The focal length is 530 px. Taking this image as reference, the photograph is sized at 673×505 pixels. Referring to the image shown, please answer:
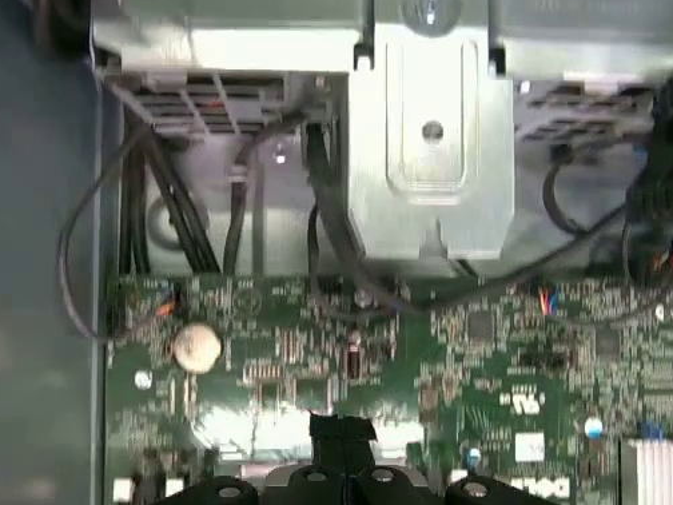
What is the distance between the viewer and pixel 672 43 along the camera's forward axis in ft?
0.534

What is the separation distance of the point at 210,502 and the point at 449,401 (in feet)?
0.513

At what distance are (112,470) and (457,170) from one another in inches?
7.46

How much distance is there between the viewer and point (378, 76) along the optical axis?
153mm

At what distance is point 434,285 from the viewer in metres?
0.239

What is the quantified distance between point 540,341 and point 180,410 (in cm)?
16.2

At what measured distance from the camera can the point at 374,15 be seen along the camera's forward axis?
15.2cm

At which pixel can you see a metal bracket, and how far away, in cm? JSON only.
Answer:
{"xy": [431, 110], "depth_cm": 15.3}

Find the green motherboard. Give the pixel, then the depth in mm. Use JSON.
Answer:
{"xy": [498, 377], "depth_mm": 241}

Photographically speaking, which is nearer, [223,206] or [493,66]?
[493,66]

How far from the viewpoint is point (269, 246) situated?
0.245 m

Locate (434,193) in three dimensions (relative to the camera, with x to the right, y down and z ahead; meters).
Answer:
(0.028, -0.017, 0.153)

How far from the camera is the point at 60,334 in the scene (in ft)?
0.606

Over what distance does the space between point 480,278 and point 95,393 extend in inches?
6.81

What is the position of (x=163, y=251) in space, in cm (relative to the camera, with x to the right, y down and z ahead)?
(-8.0, 0.0, 24.2)

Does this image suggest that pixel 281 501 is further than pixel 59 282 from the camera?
No

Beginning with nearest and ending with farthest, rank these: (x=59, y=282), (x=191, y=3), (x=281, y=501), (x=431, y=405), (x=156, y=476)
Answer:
(x=281, y=501)
(x=191, y=3)
(x=59, y=282)
(x=156, y=476)
(x=431, y=405)

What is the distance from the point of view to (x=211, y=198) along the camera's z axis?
24.5 cm

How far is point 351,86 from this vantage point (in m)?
0.152
